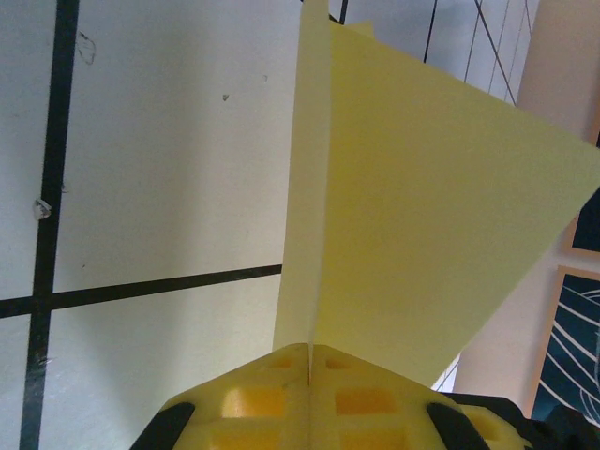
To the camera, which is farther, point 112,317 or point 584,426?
point 584,426

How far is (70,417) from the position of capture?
0.09m

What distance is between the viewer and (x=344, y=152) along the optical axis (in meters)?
0.10

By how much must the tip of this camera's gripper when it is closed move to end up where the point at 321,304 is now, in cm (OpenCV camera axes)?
(0.5, -1.1, 1.8)

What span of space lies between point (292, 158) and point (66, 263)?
0.08 metres

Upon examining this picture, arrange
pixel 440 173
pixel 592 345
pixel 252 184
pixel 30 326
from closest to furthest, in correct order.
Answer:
1. pixel 30 326
2. pixel 440 173
3. pixel 252 184
4. pixel 592 345

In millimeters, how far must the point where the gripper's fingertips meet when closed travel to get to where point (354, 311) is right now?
25

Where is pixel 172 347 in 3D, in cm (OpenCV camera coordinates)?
(-3.9, 3.7, 11.4)

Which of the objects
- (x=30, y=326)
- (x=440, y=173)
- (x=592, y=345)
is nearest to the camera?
(x=30, y=326)

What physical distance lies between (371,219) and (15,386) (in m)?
0.10

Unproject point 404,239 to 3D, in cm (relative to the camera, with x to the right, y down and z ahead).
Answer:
(3.1, 0.4, 10.8)

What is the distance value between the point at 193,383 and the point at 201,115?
87 millimetres

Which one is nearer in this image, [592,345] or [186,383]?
[186,383]

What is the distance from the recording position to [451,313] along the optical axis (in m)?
0.12

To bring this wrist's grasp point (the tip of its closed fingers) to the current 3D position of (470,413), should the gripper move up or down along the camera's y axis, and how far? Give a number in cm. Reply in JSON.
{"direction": "down", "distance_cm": 3.5}

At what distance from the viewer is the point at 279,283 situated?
153 millimetres

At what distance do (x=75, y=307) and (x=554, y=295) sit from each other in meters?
0.67

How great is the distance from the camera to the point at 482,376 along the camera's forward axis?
624 mm

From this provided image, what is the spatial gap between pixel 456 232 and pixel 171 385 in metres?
0.10

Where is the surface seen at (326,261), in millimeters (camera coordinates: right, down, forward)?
(8, 10, 108)

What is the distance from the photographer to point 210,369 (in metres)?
0.13

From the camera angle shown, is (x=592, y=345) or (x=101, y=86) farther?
(x=592, y=345)

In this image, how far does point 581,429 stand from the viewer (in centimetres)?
13.2

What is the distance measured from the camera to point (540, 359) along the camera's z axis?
581mm

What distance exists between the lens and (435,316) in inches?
4.58

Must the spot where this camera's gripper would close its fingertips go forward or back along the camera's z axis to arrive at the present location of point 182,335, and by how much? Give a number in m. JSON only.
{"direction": "forward", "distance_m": 0.022}

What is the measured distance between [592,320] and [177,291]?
0.66m
